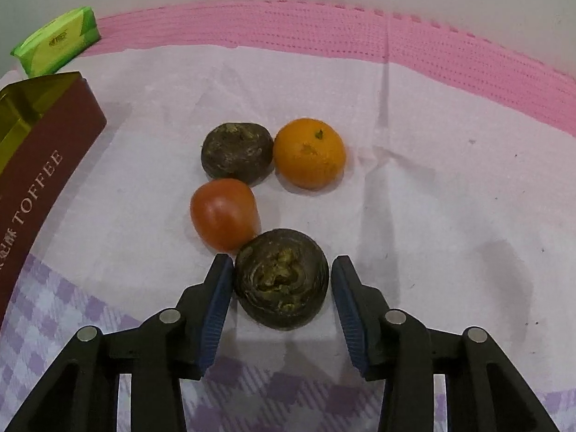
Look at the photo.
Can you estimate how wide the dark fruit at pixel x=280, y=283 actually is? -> 3.6 cm
